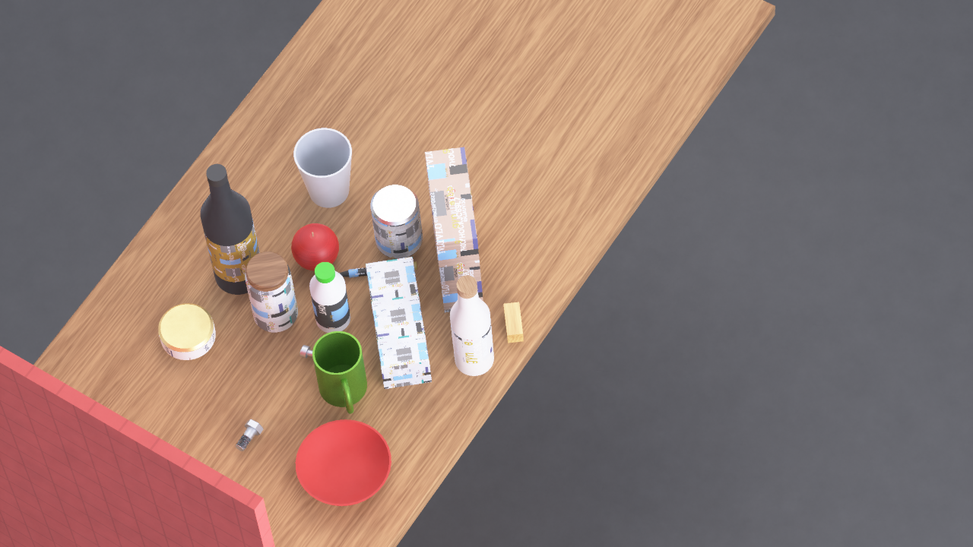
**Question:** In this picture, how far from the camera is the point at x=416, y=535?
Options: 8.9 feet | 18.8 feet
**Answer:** 18.8 feet

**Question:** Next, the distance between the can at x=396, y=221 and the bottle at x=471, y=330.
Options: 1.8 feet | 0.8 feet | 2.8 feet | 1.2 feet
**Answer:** 0.8 feet

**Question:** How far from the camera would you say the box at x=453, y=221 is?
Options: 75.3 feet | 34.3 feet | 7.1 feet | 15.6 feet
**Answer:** 15.6 feet

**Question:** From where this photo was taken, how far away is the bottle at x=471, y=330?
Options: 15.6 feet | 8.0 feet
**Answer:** 15.6 feet

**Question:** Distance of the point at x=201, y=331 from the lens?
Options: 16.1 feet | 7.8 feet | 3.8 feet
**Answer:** 16.1 feet

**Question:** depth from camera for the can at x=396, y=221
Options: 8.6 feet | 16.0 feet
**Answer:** 16.0 feet

